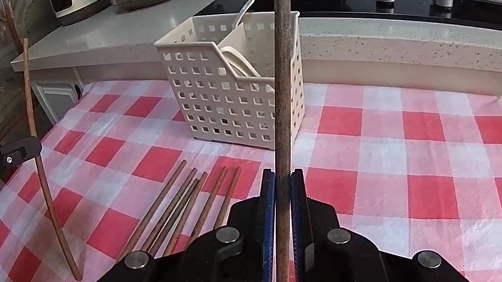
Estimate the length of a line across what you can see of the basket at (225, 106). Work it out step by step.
True span ≈ 16.2 cm
Edges: (214, 15), (216, 140)
Span in the image = √((216 - 214)² + (140 - 15)²) = 125 px
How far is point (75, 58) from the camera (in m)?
0.546
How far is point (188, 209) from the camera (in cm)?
29.2
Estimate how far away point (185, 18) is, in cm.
54.1
